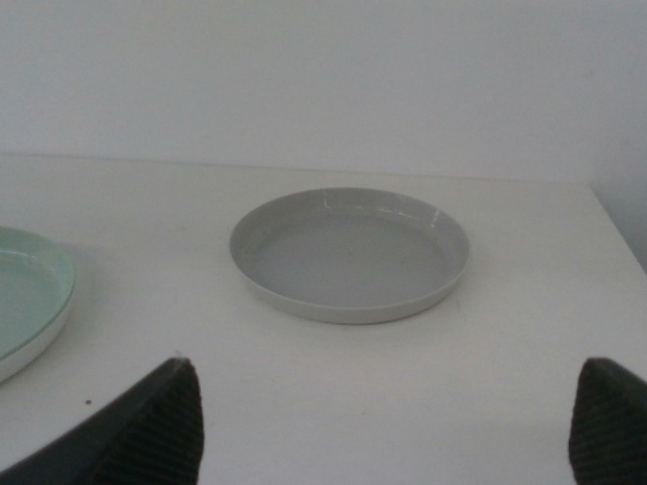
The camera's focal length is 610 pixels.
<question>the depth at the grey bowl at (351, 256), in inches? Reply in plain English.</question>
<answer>The distance between the lens and the grey bowl at (351, 256) is 18.6 in.</answer>
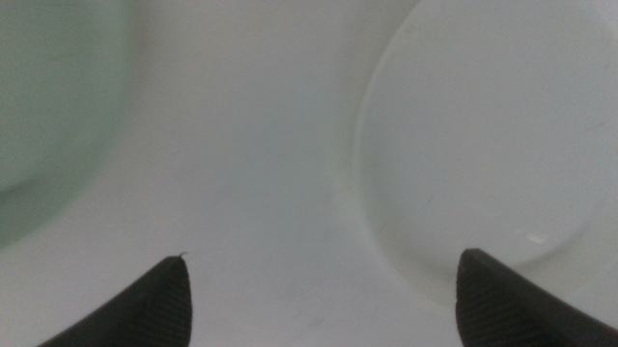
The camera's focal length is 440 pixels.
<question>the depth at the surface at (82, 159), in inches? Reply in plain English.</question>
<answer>The distance between the lens and the surface at (82, 159) is 7.0 in.</answer>
